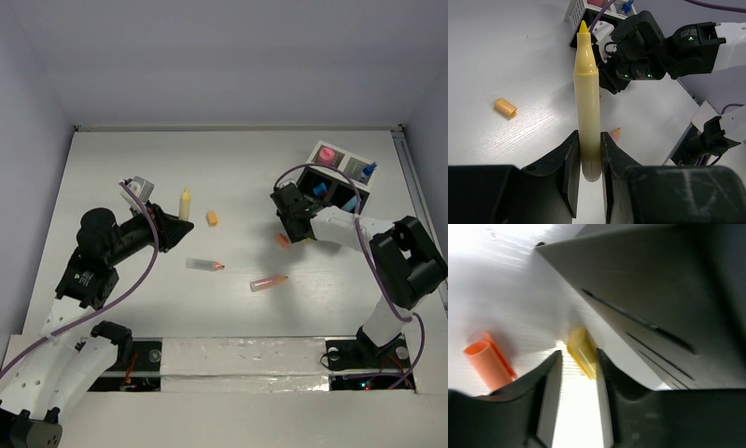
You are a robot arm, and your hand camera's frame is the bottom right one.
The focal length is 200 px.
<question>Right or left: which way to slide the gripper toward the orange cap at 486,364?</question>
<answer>left</answer>
